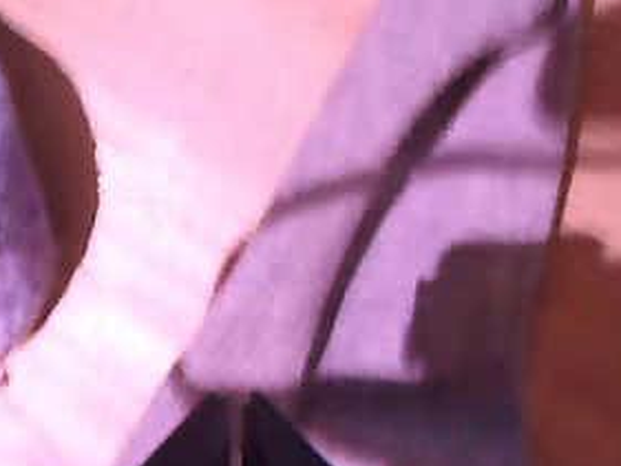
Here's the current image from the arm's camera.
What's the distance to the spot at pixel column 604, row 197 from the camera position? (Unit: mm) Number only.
223
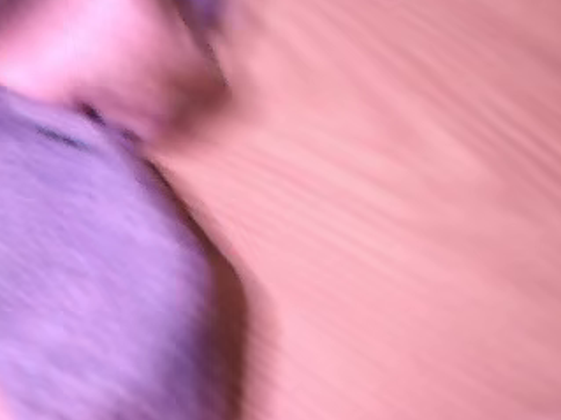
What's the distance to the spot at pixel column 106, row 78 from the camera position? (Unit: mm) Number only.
252
